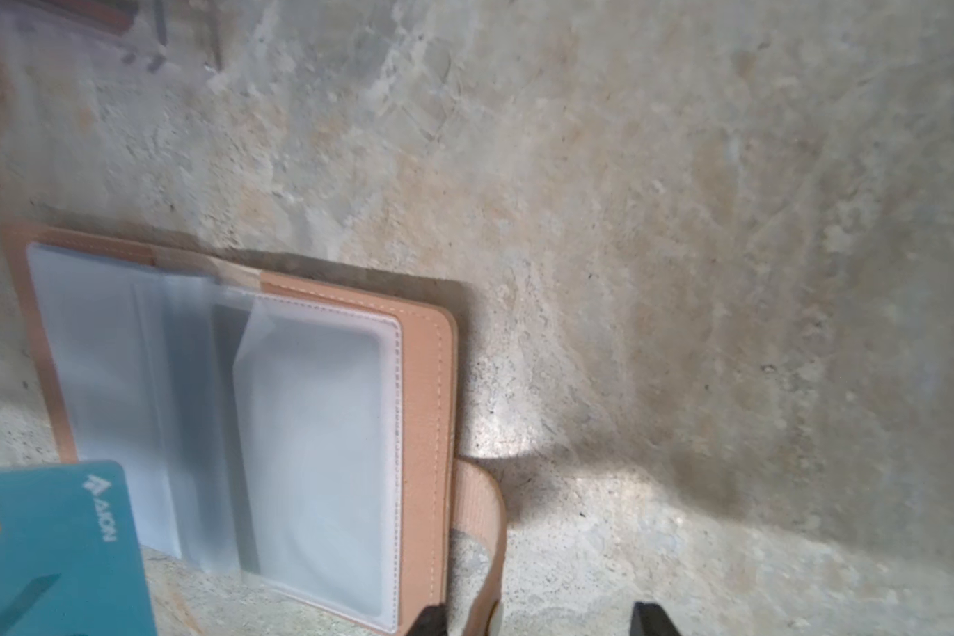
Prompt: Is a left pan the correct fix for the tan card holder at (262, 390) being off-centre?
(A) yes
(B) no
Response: (A) yes

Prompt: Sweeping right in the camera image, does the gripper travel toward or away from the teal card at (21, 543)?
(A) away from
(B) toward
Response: (A) away from

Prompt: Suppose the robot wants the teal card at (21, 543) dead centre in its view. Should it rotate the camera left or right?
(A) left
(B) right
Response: (A) left

